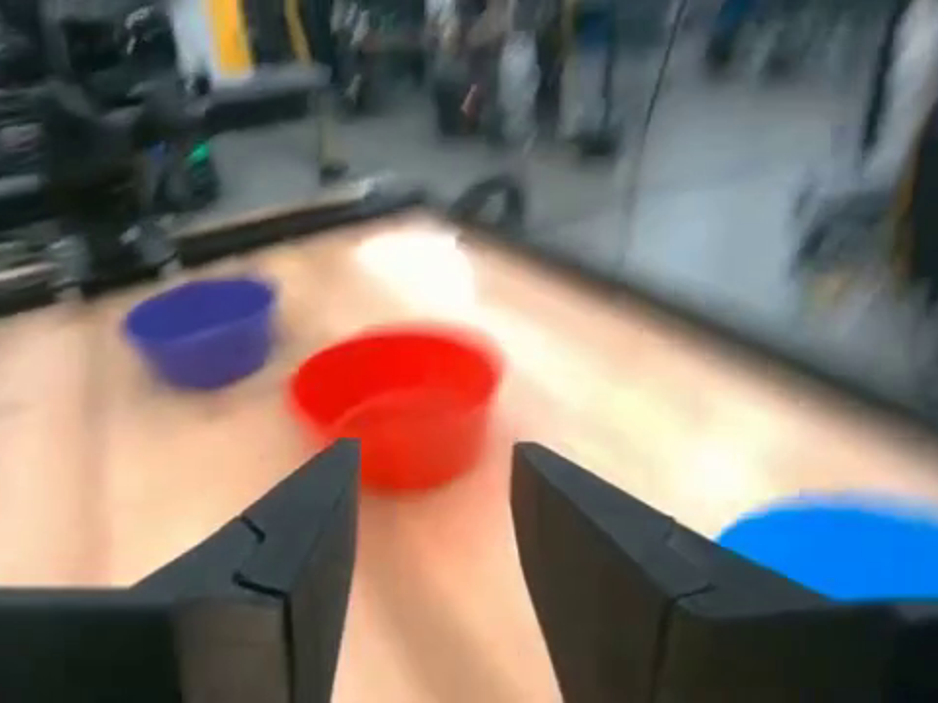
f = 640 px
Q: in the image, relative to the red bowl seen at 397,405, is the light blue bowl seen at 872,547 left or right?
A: right
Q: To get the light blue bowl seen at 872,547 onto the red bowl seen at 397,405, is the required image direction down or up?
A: up
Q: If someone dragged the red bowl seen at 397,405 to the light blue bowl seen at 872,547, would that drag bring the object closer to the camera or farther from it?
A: closer
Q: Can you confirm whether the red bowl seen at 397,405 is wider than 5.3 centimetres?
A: yes
